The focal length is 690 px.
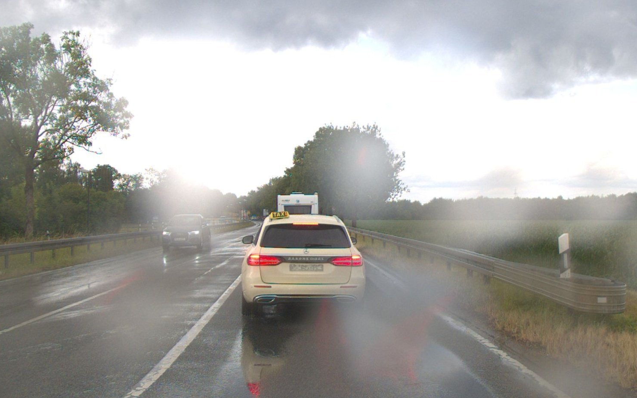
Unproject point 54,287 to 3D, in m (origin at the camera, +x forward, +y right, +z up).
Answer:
(15.07, -5.67, -1.82)

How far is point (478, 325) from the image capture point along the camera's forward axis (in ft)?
31.3

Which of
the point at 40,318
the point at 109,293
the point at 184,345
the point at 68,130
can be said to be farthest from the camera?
the point at 68,130

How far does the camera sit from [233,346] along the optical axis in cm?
905

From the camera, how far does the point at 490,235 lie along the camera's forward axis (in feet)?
129

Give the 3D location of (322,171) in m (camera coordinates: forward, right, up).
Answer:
(74.45, 0.43, 2.77)

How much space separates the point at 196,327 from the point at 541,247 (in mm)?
24645

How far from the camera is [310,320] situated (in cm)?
959

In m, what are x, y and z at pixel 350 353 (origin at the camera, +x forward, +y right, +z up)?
(7.61, 0.35, -1.62)

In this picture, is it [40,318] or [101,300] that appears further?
[101,300]

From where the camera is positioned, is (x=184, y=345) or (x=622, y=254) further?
(x=622, y=254)

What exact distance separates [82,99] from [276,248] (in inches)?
1052

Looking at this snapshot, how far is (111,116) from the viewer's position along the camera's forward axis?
120ft

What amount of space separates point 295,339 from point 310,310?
0.90 meters

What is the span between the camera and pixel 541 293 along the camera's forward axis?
973 cm

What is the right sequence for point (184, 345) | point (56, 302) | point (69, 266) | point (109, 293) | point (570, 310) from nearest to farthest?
point (184, 345) → point (570, 310) → point (56, 302) → point (109, 293) → point (69, 266)

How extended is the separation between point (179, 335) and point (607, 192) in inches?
222

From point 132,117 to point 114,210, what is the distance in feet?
118

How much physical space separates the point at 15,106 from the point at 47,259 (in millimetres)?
10584

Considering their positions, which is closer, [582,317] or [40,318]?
[582,317]

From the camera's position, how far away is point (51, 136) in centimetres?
3761

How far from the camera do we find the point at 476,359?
7236mm

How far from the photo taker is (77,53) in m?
33.5
